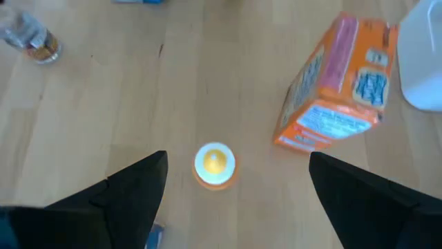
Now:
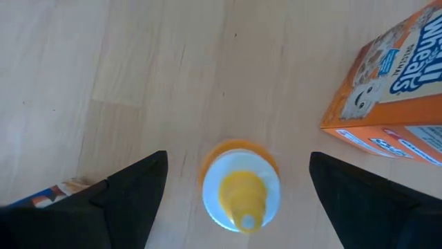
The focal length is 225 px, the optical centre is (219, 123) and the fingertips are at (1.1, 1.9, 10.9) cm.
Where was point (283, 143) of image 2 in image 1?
[248, 158]
